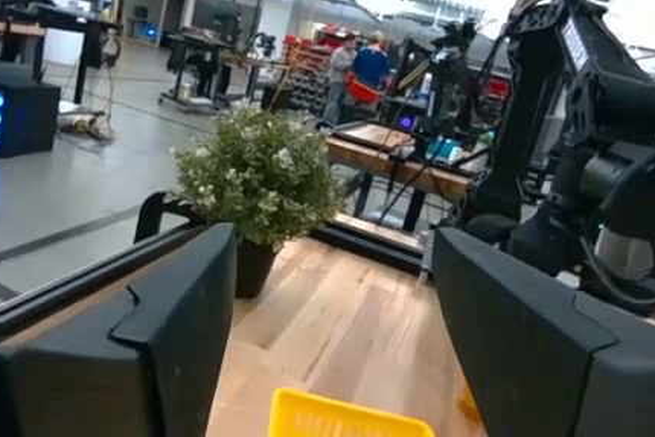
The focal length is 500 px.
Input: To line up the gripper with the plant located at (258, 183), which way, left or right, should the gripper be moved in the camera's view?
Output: Left
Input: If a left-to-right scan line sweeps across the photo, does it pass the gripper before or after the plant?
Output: After
